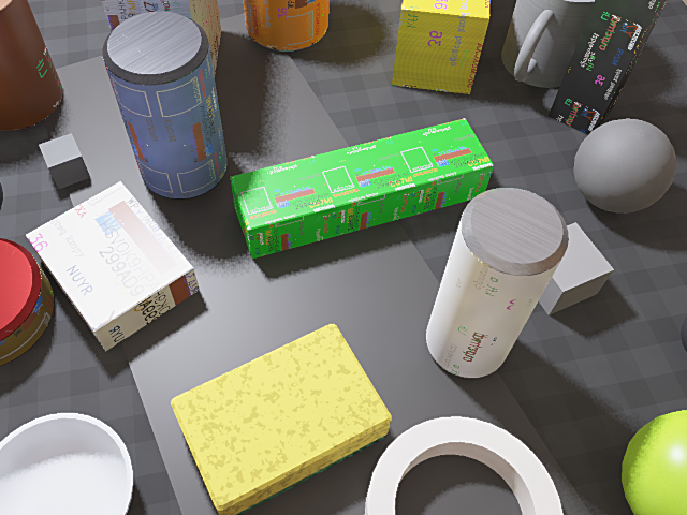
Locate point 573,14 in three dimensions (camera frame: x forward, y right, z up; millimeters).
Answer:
(530, 173, 183)

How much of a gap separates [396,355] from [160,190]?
20.9 cm

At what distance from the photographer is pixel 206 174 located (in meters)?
0.497

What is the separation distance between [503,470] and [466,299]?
0.109 m

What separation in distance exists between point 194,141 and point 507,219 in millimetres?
223

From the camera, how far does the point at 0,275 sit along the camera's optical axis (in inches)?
17.09

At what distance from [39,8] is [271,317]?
1.284ft

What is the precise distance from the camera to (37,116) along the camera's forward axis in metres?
0.538

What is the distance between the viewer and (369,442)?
410 millimetres

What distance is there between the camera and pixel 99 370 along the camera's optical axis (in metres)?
0.439

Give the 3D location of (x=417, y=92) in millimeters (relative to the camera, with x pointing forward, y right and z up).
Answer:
(584, 61, 138)

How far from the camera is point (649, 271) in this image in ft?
1.628

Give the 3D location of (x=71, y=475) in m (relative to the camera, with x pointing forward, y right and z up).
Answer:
(0.399, -0.159, -0.128)

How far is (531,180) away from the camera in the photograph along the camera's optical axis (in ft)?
1.762

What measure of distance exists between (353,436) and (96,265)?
19.9cm

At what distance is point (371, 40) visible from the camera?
24.30 inches

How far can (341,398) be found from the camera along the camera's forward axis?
0.401 metres
